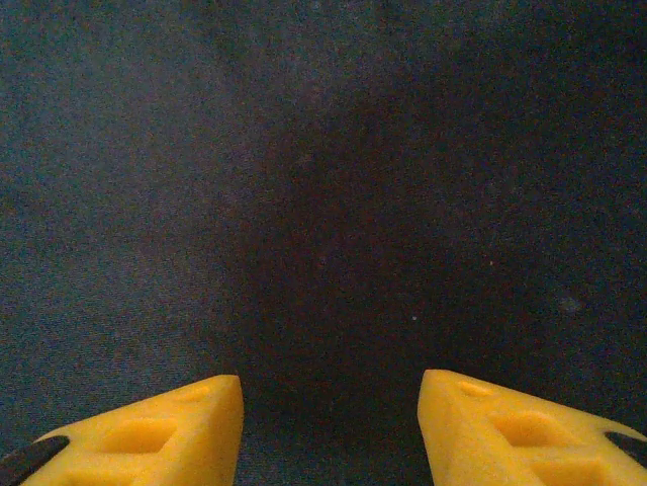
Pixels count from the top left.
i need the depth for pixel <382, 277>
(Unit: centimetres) 10.2 cm
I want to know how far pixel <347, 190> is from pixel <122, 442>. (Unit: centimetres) 7.4 cm
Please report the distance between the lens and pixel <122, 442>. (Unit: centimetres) 6.8 cm
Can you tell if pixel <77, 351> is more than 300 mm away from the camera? no
